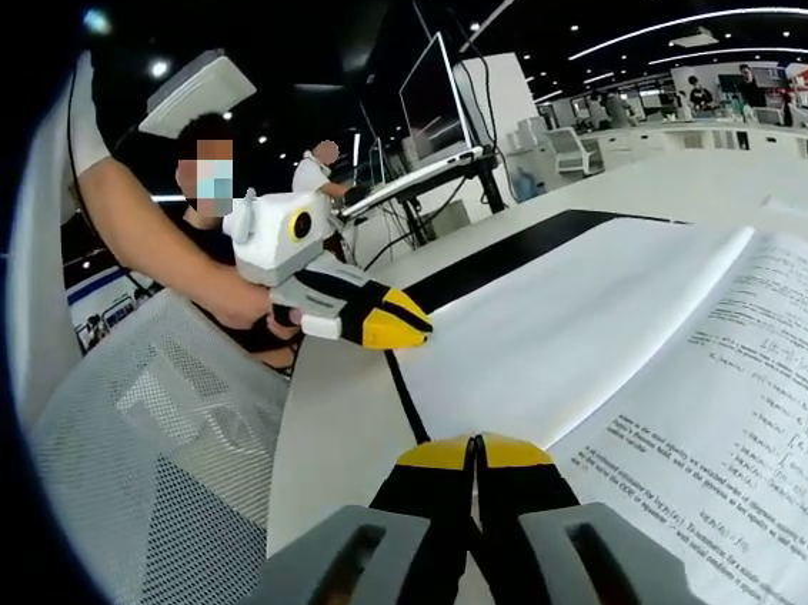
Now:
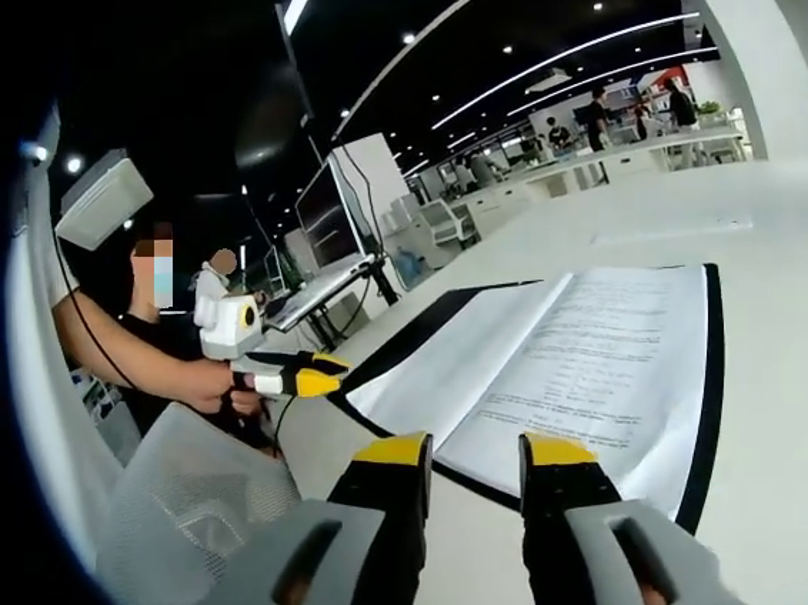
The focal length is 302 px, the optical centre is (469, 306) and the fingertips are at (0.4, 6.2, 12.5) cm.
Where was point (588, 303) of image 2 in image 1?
[793, 286]
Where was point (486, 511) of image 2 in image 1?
out of view
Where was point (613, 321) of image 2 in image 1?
out of view
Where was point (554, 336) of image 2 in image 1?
[750, 326]
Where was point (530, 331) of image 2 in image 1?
[702, 300]
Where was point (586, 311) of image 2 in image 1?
[792, 300]
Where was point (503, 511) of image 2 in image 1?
out of view
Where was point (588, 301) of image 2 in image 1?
[792, 283]
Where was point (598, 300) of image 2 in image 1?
[806, 287]
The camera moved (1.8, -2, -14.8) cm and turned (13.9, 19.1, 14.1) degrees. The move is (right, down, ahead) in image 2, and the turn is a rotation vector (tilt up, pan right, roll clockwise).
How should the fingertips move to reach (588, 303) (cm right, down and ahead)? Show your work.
In image 1: (793, 286)
Lens distortion: too large to triangulate
Depth by eye ≈ 31.0 cm
Right of the camera ≈ 12.9 cm
Down from the camera ≈ -0.3 cm
From the fingertips = (right, down, depth) - fingertips = (12.9, -0.3, 31.0) - (0.4, 6.2, 12.5) = (12.5, -6.5, 18.5) cm
If I closed now, would that point be between the fingertips? no
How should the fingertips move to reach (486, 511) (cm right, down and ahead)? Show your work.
In image 1: out of view, so can't triangulate
Depth by eye ≈ 16.7 cm
Right of the camera ≈ 1.1 cm
Down from the camera ≈ 13.7 cm
From the fingertips = (right, down, depth) - fingertips = (1.1, 13.7, 16.7) - (0.4, 6.2, 12.5) = (0.7, 7.5, 4.2) cm
If I closed now, would that point be between the fingertips? no
